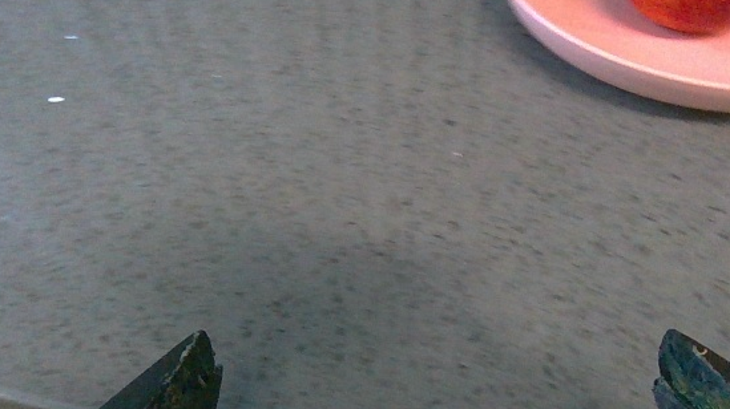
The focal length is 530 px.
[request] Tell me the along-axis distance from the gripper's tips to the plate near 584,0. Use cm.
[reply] Roughly 20.2 cm.
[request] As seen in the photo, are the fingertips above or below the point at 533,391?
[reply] Above.
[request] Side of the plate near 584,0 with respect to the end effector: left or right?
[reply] Right.
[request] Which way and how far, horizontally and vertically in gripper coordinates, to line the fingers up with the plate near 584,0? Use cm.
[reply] 9.3 cm to the right, 3.6 cm up.
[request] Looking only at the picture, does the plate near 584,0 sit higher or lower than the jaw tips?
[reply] Higher.
